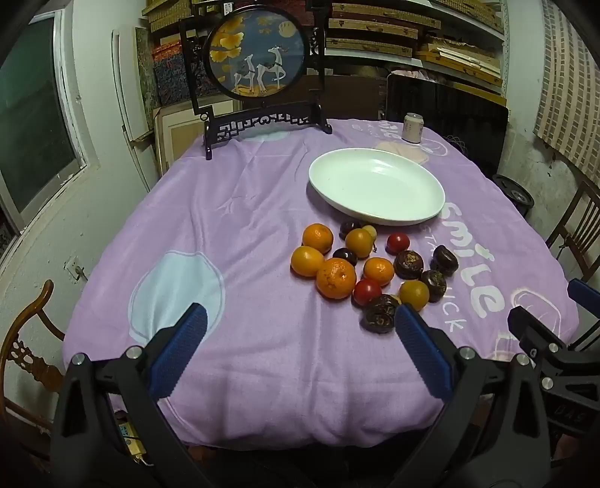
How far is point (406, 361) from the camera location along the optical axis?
189 mm

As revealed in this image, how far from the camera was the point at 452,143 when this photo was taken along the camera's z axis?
3.787 feet

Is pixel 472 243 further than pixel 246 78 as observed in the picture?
No

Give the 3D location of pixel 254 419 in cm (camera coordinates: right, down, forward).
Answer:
(-4.1, 16.0, 15.5)

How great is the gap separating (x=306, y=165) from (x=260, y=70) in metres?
0.335

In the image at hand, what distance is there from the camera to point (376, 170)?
46.1 cm

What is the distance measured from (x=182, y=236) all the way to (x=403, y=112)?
1345 mm

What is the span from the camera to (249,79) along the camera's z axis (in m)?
0.522

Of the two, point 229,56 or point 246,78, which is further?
point 246,78

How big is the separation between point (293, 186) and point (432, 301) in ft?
1.010

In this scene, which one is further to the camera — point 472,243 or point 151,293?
point 472,243

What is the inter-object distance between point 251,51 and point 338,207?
514 millimetres

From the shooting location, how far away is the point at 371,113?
1.203m

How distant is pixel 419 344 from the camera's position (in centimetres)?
7.9

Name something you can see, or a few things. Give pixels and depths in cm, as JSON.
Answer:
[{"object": "black stand", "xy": [259, 56], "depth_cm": 48.3}, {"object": "empty white plate", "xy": [377, 186], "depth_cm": 41.7}, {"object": "drink can", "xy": [413, 128], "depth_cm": 58.9}]

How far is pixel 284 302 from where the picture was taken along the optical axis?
0.251m

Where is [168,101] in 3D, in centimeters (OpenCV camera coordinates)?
(-91.6, -95.5, 121.2)

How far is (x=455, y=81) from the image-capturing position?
3.364 ft
